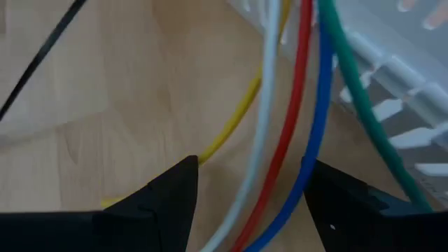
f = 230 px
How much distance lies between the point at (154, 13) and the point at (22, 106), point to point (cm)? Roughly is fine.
13
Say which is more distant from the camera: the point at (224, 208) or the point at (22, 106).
point at (22, 106)
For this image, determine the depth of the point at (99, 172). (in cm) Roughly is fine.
15
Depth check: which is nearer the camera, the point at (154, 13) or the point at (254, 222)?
point at (254, 222)
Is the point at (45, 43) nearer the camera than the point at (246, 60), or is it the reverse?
point at (246, 60)
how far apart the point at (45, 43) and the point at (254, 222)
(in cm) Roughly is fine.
21
